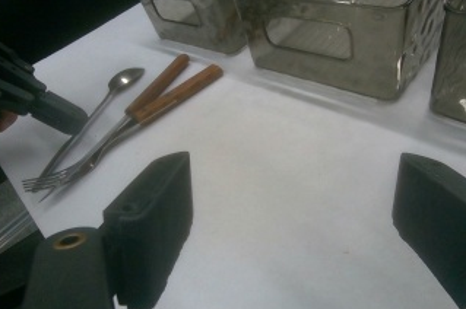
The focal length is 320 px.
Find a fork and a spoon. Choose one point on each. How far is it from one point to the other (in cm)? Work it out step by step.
Fork: pixel (142, 117), depth ≈ 29.3 cm
Spoon: pixel (129, 75), depth ≈ 37.0 cm
Gap across the image ≈ 7.3 cm
Depth gap = 37.0 - 29.3 = 7.7 cm
Total distance = √(gap across the image² + depth gap²) = √(7.3² + 7.7²) = 10.6 cm
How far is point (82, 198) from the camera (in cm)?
25.4
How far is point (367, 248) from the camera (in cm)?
17.5
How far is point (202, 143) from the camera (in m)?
0.265
